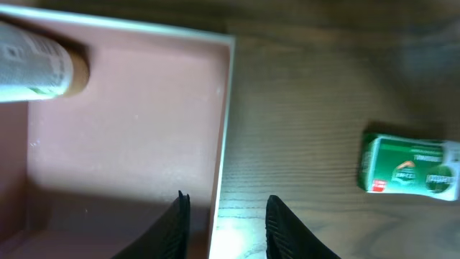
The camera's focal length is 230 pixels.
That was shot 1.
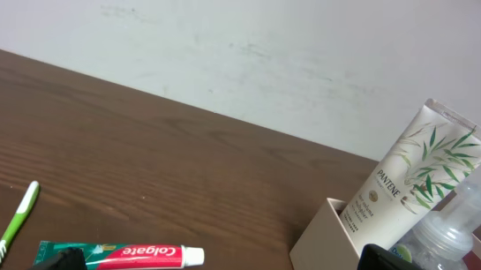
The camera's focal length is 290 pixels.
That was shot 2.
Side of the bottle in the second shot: right.
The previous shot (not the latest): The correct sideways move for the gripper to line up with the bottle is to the left.
